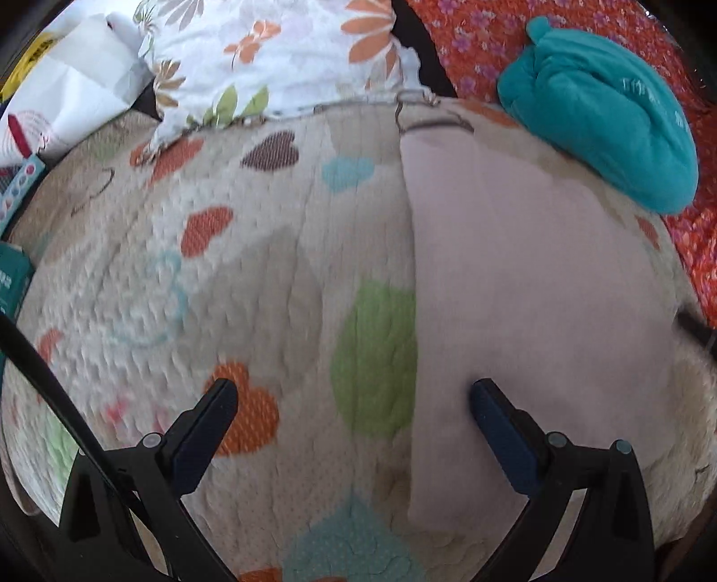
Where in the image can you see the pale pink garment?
(515, 278)

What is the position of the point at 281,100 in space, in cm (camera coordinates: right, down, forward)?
(-9.8, -26.5, 28.7)

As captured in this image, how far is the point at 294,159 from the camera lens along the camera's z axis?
0.258 meters

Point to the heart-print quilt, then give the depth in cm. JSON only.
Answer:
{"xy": [223, 278], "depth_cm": 19.5}

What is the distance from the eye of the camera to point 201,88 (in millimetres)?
264

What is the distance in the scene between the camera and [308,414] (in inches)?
5.59

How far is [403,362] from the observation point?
0.151m

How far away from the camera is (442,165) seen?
0.626ft

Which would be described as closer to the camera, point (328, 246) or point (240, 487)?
point (240, 487)

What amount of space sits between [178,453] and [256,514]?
92 millimetres

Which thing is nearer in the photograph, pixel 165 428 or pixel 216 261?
pixel 165 428

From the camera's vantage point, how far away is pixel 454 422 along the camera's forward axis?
102mm

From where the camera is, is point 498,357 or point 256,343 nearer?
point 498,357

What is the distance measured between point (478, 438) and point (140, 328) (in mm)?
243

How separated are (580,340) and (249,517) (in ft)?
0.683

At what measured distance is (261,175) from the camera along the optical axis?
0.828 feet

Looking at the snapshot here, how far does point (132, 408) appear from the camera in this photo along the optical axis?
140 millimetres

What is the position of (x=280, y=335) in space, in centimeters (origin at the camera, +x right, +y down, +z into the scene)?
(-4.7, 2.3, 16.7)
